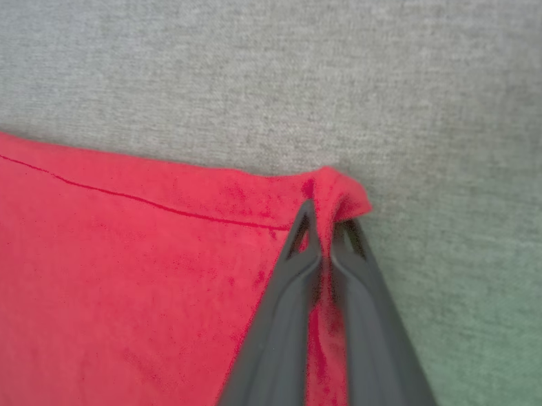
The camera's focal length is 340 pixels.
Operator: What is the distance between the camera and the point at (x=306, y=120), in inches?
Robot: approximately 4.2 inches
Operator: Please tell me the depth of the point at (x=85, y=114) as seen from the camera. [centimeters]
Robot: approximately 14.8 centimeters
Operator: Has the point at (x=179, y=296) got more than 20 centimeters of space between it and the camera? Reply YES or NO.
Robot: NO
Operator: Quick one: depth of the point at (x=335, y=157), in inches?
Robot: approximately 4.0 inches
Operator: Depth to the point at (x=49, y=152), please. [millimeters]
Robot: approximately 150 millimeters
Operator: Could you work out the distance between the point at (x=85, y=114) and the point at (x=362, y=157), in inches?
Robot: approximately 4.6 inches
